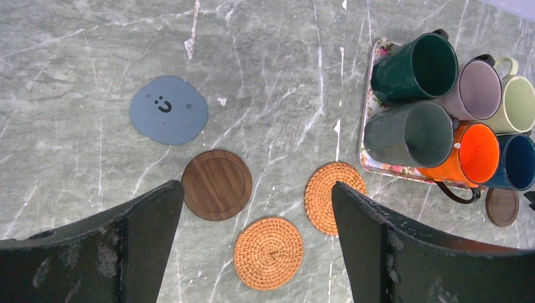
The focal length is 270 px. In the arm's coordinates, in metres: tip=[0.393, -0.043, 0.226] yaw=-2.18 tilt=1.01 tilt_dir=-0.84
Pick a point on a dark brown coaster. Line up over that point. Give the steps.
Dark brown coaster: pixel (216, 176)
Where the gripper would land: (205, 179)
Gap right in the picture: about 0.014 m
Gap up in the picture: about 0.004 m
Picture right, in the arm's axes = (cos(yaw), sin(yaw)) = (cos(-2.18), sin(-2.18)) = (-0.572, -0.820)
Picture up, in the arm's axes = (-sin(yaw), cos(yaw)) = (0.820, -0.572)
Move = gap right * picture right + gap up * picture up = 0.014 * (-0.572, -0.820) + 0.004 * (0.820, -0.572) = (-0.005, -0.014) m
New position = tip + move = (0.393, -0.043) + (-0.005, -0.014) = (0.388, -0.057) m
Distance to move = sqrt((-0.005)^2 + (-0.014)^2) = 0.015 m
Lined up to begin with (within 0.02 m)? 0.015 < 0.02, so yes
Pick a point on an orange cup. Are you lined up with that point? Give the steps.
Orange cup: pixel (469, 167)
Where the gripper would land: (205, 179)
Gap right in the picture: about 0.387 m
Gap up in the picture: about 0.020 m
Picture right, in the arm's axes = (cos(yaw), sin(yaw)) = (cos(-2.18), sin(-2.18)) = (-0.572, -0.820)
Picture up, in the arm's axes = (-sin(yaw), cos(yaw)) = (0.820, -0.572)
Move = gap right * picture right + gap up * picture up = 0.387 * (-0.572, -0.820) + 0.020 * (0.820, -0.572) = (-0.205, -0.329) m
New position = tip + move = (0.393, -0.043) + (-0.205, -0.329) = (0.188, -0.372) m
Distance to move = sqrt((-0.205)^2 + (-0.329)^2) = 0.388 m
Lined up (within 0.02 m)? 0.388 >= 0.02, so no
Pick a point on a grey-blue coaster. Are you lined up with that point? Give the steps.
Grey-blue coaster: pixel (170, 105)
Where the gripper would land: (205, 179)
Gap right in the picture: about -0.046 m
Gap up in the picture: about 0.090 m
Picture right, in the arm's axes = (cos(yaw), sin(yaw)) = (cos(-2.18), sin(-2.18)) = (-0.572, -0.820)
Picture up, in the arm's axes = (-sin(yaw), cos(yaw)) = (0.820, -0.572)
Move = gap right * picture right + gap up * picture up = -0.046 * (-0.572, -0.820) + 0.090 * (0.820, -0.572) = (0.100, -0.014) m
New position = tip + move = (0.393, -0.043) + (0.100, -0.014) = (0.493, -0.057) m
Distance to move = sqrt(0.100^2 + (-0.014)^2) = 0.101 m
Lined up (within 0.02 m)? 0.101 >= 0.02, so no
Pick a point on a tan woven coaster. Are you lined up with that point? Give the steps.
Tan woven coaster: pixel (268, 249)
Where the gripper would land: (205, 179)
Gap right in the picture: about 0.087 m
Gap up in the picture: about -0.093 m
Picture right, in the arm's axes = (cos(yaw), sin(yaw)) = (cos(-2.18), sin(-2.18)) = (-0.572, -0.820)
Picture up, in the arm's axes = (-sin(yaw), cos(yaw)) = (0.820, -0.572)
Move = gap right * picture right + gap up * picture up = 0.087 * (-0.572, -0.820) + (-0.093) * (0.820, -0.572) = (-0.126, -0.018) m
New position = tip + move = (0.393, -0.043) + (-0.126, -0.018) = (0.267, -0.061) m
Distance to move = sqrt((-0.126)^2 + (-0.018)^2) = 0.127 m
Lined up (within 0.02 m)? 0.127 >= 0.02, so no
